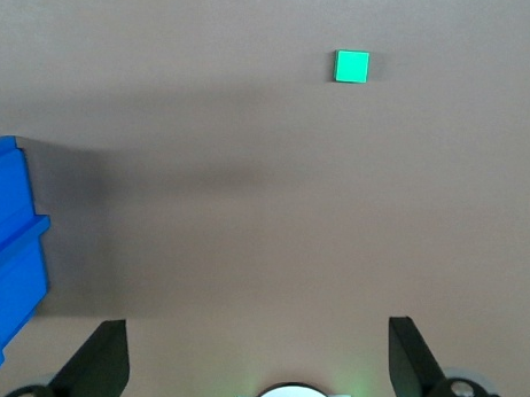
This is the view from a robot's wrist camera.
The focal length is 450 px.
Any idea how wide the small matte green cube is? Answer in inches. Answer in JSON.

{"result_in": 1.5}

